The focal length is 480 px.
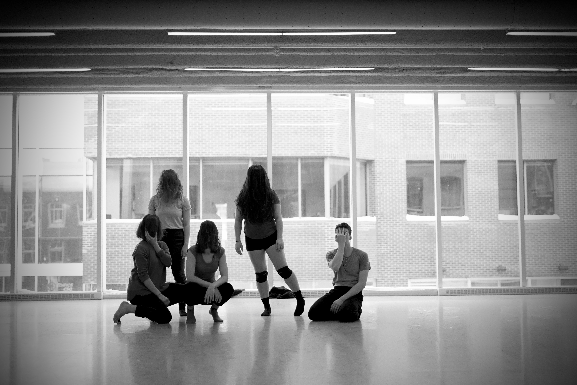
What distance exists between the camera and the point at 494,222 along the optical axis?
7016 mm

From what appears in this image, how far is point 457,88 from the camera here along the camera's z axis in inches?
275

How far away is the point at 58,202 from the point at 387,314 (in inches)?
190

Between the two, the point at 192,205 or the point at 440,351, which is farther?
the point at 192,205

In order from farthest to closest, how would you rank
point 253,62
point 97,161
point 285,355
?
point 97,161, point 253,62, point 285,355

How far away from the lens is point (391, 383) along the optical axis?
256 cm

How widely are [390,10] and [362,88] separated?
2.75 m

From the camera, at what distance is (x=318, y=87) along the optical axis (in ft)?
22.6

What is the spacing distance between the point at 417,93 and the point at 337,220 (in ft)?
7.33

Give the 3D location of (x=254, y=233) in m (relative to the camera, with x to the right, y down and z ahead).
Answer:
(-0.33, 0.40, 4.68)

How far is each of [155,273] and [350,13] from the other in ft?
9.48

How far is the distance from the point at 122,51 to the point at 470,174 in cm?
501

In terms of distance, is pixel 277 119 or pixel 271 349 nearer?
pixel 271 349

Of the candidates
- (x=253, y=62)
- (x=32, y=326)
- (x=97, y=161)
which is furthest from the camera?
(x=97, y=161)

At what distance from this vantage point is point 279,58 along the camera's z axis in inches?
231

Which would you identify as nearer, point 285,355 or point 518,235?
point 285,355

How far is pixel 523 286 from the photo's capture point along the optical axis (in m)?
6.93

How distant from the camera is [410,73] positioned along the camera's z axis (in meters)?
6.14

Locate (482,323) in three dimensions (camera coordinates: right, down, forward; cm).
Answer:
(177, 120, 438)

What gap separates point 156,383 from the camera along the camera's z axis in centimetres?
260

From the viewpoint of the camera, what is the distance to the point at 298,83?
21.5ft

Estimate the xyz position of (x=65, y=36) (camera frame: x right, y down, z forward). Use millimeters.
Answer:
(-2240, -1565, 4832)

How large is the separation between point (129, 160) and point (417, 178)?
4.22 meters
